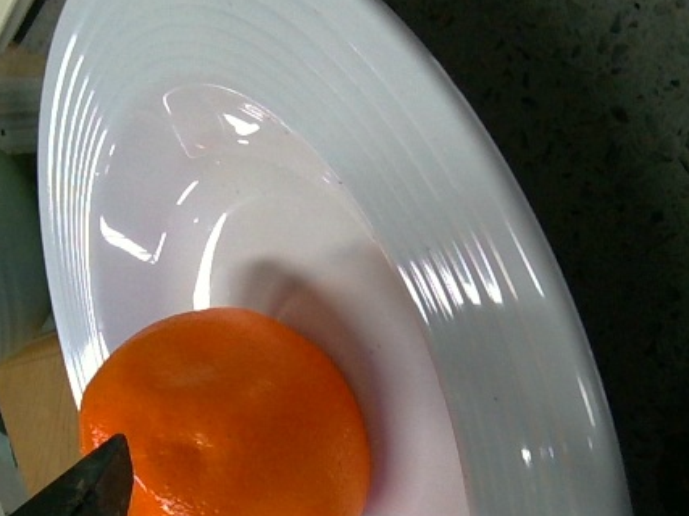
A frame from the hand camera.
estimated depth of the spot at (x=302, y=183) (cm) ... 15.3
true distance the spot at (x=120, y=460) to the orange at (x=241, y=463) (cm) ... 3.9
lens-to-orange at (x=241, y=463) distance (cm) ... 12.7
